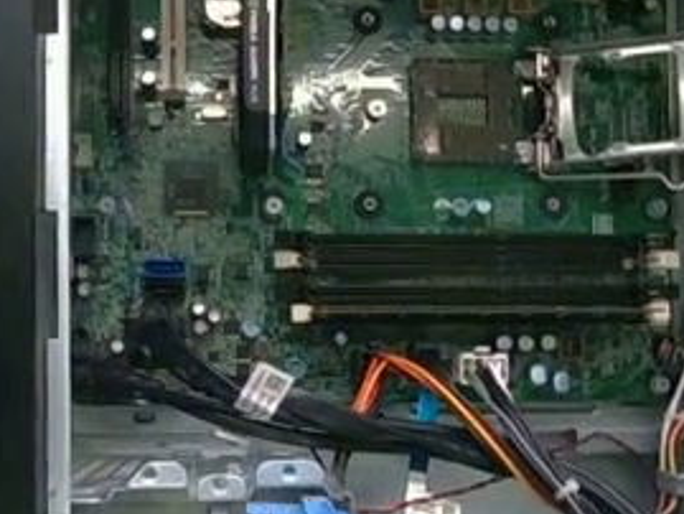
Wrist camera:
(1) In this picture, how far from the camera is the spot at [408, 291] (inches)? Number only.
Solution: 15.7
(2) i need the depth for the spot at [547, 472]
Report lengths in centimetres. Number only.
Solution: 35.1
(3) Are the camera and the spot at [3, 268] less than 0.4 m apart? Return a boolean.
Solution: True
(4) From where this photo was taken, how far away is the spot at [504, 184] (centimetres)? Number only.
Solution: 42.0
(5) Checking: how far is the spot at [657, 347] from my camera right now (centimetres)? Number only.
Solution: 41.6
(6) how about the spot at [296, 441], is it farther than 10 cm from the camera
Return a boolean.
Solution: True
